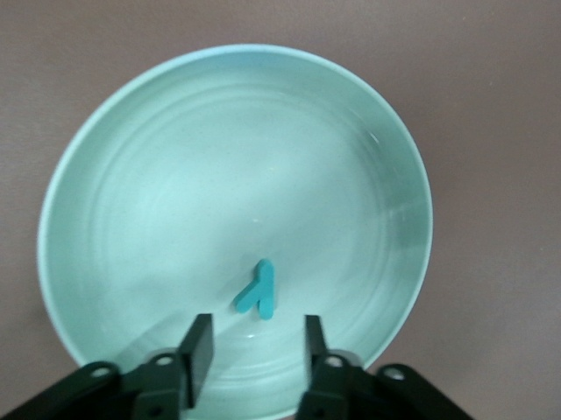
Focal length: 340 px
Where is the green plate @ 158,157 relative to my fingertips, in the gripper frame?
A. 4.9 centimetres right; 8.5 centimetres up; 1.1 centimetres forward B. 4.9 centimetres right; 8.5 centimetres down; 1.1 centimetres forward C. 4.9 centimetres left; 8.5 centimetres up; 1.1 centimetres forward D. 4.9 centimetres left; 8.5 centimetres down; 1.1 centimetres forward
C.
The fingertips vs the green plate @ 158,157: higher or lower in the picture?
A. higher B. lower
B.
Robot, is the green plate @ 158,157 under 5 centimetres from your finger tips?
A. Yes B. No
B.
